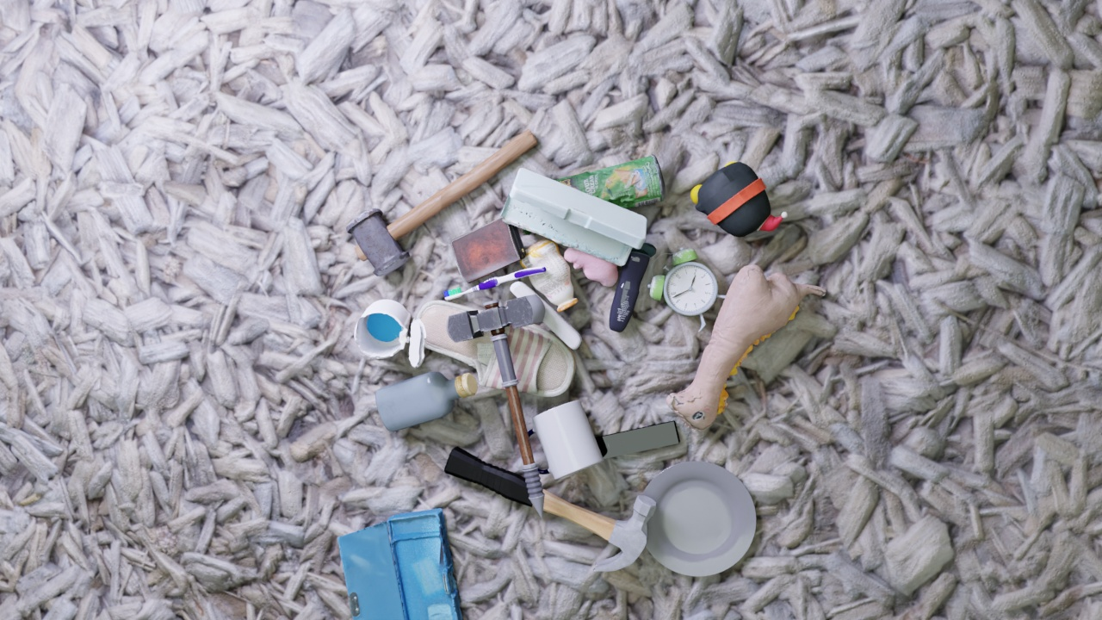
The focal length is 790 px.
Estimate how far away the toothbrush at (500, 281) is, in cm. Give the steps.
Edge pixels: (443, 297), (545, 267)
Actual size across the line of sight ≈ 16.0 cm
Size in the image = sqrt((545 - 443)^2 + (297 - 267)^2) = 106 px
Distance = focal length * actual size / size in the image = 790 * 16.0 / 106 = 119.2 cm
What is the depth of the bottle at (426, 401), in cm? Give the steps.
Edge pixels: (379, 414), (476, 380)
Actual size across the line of sight ≈ 15.8 cm
Size in the image = sqrt((476 - 379)^2 + (414 - 380)^2) = 103 px
Distance = focal length * actual size / size in the image = 790 * 15.8 / 103 = 121.2 cm
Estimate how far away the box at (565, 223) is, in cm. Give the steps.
Edge pixels: (509, 191), (642, 246)
Actual size across the line of sight ≈ 20.5 cm
Size in the image = sqrt((642 - 509)^2 + (246 - 191)^2) = 144 px
Distance = focal length * actual size / size in the image = 790 * 20.5 / 144 = 112.5 cm
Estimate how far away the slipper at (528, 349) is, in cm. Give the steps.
Edge pixels: (410, 333), (573, 376)
Actual size across the line of sight ≈ 25.9 cm
Size in the image = sqrt((573 - 410)^2 + (376 - 333)^2) = 169 px
Distance = focal length * actual size / size in the image = 790 * 25.9 / 169 = 121.1 cm
